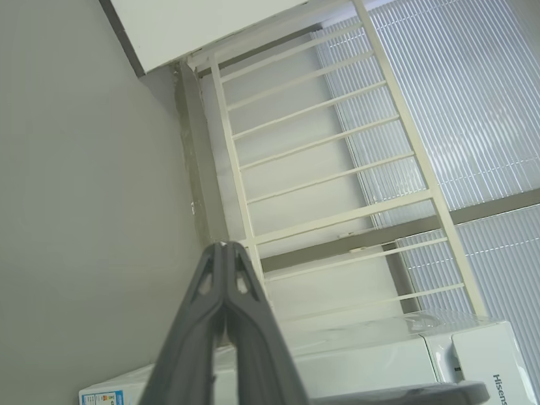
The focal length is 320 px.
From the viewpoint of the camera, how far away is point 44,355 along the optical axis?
576mm

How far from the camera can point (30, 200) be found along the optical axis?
634mm

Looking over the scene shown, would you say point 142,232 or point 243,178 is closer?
point 142,232

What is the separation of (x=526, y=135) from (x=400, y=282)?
0.684 m

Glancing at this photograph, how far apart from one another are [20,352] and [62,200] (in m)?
0.343

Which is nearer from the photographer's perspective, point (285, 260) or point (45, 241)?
point (45, 241)

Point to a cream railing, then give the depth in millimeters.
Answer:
[331, 143], 1312 millimeters

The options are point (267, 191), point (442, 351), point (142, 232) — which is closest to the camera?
point (442, 351)

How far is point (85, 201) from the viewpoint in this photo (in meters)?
0.787

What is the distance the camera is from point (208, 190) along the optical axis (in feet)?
4.458

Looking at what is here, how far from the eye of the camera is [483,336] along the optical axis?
0.492 m

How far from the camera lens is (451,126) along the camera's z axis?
125.9cm

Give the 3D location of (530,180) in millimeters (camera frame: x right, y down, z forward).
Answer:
(886, -75, 1167)

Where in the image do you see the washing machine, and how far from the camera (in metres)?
[475,365], 0.485 metres

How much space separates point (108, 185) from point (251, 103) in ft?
2.597

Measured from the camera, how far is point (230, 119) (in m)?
1.463

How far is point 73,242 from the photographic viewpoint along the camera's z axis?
71.5 centimetres

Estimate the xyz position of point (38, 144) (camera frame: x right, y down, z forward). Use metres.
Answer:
(-0.551, -0.138, 0.691)

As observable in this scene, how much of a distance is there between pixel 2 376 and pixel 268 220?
3.216ft
